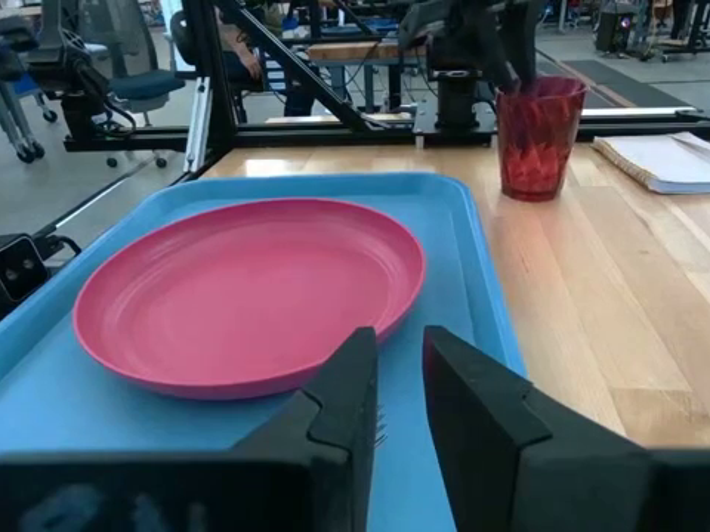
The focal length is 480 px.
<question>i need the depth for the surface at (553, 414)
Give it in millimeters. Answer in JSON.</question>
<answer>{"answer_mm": 65}</answer>
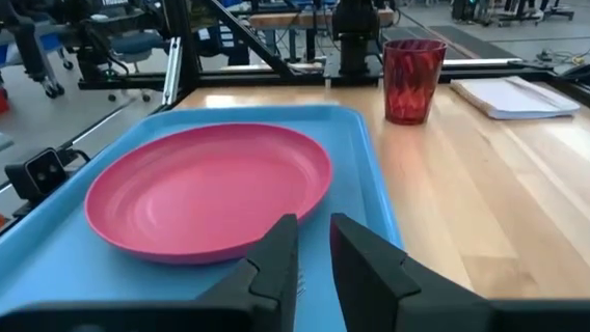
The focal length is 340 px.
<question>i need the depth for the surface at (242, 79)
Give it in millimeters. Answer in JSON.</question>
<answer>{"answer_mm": 739}</answer>
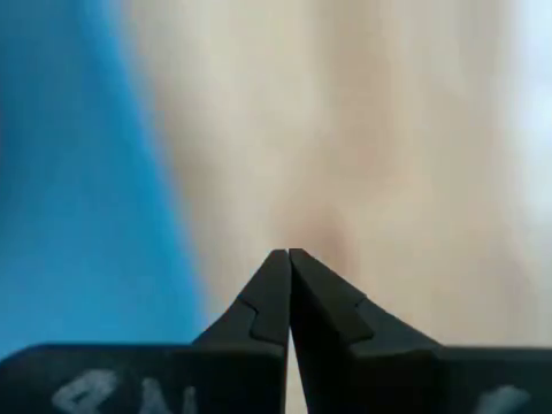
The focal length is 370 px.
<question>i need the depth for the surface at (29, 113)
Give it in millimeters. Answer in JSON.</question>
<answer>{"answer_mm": 160}</answer>
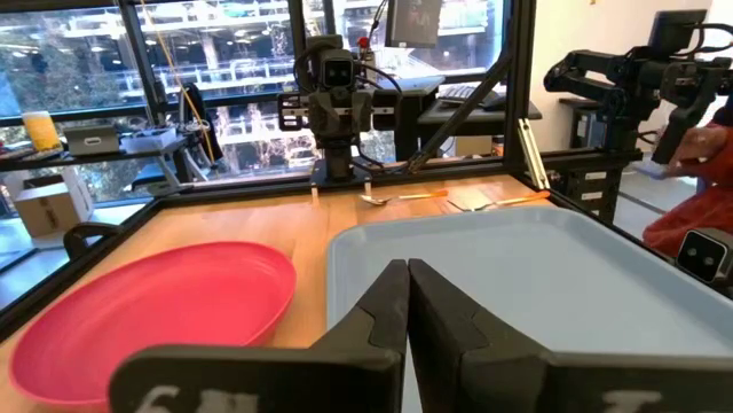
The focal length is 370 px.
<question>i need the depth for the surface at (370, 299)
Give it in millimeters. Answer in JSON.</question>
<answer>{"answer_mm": 76}</answer>
